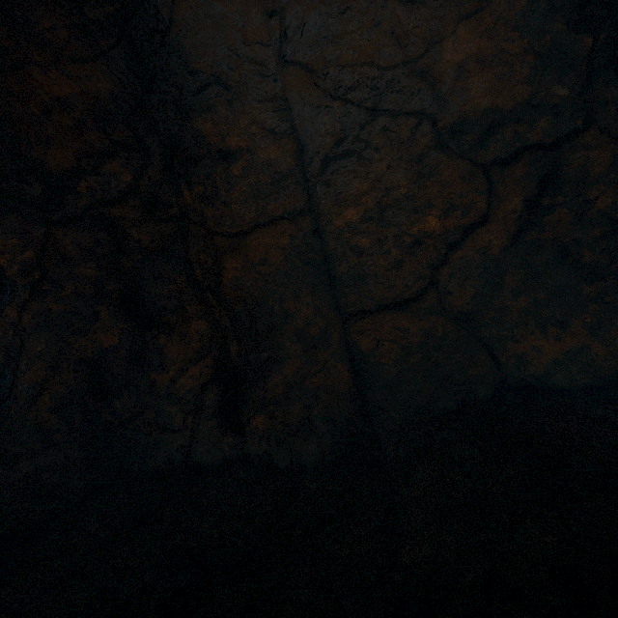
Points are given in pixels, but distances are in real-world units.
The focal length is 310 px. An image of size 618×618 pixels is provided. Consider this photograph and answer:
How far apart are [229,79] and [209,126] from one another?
1.62 ft

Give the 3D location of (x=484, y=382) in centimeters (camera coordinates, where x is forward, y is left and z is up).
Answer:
(287, -163, -69)

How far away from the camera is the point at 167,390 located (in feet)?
11.8

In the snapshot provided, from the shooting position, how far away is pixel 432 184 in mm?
3209

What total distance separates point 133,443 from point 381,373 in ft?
9.22

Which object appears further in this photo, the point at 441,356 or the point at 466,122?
the point at 466,122

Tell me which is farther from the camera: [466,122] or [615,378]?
[466,122]

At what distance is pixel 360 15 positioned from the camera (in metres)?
2.94

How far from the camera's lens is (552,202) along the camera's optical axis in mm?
3375

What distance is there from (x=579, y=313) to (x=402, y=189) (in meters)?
2.25

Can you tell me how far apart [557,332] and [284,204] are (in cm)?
318

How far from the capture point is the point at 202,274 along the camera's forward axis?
3.38 metres

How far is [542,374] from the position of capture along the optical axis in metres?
3.07

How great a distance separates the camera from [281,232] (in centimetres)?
348

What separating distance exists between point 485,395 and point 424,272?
4.39 ft

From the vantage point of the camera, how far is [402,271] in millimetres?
3316

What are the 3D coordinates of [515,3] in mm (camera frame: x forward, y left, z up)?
(3066, -2046, 3033)

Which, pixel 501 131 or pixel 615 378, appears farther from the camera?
pixel 501 131

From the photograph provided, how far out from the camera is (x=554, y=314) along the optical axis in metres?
3.23

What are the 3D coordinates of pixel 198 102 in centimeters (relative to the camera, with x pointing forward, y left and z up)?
(322, 115, 215)

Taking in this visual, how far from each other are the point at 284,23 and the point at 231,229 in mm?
2052
